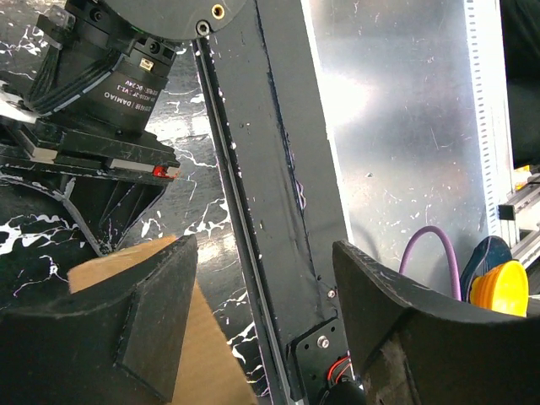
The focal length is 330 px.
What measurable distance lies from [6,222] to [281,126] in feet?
0.804

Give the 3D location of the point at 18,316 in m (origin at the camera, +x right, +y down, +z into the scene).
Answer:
(-0.039, 0.017, 0.050)

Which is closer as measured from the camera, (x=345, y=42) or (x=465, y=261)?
(x=345, y=42)

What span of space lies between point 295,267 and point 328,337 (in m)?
0.096

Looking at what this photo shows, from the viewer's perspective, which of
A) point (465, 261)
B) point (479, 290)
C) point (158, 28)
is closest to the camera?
point (158, 28)

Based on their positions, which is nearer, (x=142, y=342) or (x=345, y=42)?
(x=142, y=342)

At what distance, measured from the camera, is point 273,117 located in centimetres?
33.7

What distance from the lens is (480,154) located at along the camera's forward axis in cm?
56.6

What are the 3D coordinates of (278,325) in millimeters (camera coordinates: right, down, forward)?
(8, 128, 351)

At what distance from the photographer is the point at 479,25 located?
55.0cm

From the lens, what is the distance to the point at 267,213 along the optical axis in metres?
0.338

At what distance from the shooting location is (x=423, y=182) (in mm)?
479

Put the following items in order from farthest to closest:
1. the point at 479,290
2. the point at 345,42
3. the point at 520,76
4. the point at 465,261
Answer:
1. the point at 520,76
2. the point at 465,261
3. the point at 479,290
4. the point at 345,42

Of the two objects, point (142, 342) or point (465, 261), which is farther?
point (465, 261)

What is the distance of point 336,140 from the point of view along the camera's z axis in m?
0.384

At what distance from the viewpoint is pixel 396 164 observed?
1.451ft

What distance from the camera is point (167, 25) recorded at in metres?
0.113

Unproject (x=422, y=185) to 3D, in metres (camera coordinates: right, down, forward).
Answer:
(0.220, -0.030, 0.476)

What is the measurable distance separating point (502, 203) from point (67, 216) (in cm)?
69.3

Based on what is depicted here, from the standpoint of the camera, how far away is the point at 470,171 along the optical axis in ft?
1.807

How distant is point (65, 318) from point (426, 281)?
0.520 metres
